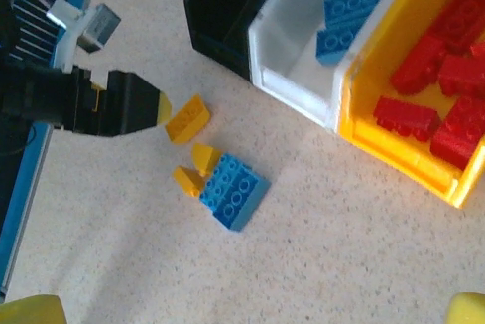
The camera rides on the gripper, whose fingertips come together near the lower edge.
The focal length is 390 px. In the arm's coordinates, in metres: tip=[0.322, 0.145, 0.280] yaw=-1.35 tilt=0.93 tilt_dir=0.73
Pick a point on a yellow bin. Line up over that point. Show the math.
Yellow bin: at (407, 159)
Spot straight below the gripper: (437, 300)
Offset right in the picture ≈ -0.001 m
Offset up in the picture ≈ 0.108 m
Picture right, in the arm's axes = (cos(yaw), sin(yaw)) = (cos(-1.35), sin(-1.35)) = (0.219, -0.976)
Picture up, in the arm's axes = (-sin(yaw), cos(yaw)) = (0.976, 0.219)
Move = offset right × picture right + offset up × picture up = -0.001 × (0.219, -0.976) + 0.108 × (0.976, 0.219) = (0.105, 0.025) m
Target = tip + move = (0.322, 0.145) + (0.105, 0.025) = (0.427, 0.170) m
Length of the move = √(0.105² + 0.025²) = 0.108 m
Already lined up (within 0.02 m)? 0.108 ≥ 0.02, so no
